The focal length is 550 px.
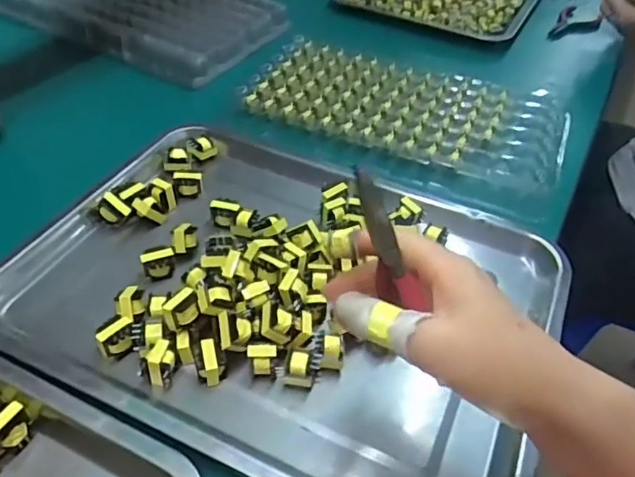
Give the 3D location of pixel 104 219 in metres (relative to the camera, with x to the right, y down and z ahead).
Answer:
(-0.182, -0.017, 0.468)

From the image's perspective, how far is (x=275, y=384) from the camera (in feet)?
1.22

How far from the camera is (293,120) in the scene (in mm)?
593

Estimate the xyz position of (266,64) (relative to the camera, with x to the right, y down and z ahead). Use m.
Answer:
(-0.060, -0.204, 0.650)

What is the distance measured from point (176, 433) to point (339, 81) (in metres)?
0.45

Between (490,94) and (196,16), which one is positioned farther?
(196,16)

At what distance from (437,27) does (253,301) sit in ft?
1.95

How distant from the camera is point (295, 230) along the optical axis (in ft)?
1.40

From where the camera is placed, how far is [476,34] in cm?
78.5

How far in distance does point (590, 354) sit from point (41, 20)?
135.8 centimetres

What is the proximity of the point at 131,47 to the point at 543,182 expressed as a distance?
492mm

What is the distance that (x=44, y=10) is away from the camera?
2.295ft

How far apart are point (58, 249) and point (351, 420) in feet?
0.88

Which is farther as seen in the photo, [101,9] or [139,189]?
[101,9]

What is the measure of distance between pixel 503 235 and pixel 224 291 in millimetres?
246

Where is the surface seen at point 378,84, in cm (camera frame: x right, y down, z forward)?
(7.1, -18.1, 64.9)

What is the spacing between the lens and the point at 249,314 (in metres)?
0.38

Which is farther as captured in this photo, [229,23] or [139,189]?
[229,23]

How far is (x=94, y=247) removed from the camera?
456 millimetres

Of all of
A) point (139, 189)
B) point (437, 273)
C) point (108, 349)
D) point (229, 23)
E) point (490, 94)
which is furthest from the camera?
point (229, 23)

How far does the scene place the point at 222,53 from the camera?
660 millimetres

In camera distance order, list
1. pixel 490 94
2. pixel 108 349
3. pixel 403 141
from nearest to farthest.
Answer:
pixel 108 349, pixel 403 141, pixel 490 94

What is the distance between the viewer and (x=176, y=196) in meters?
0.50
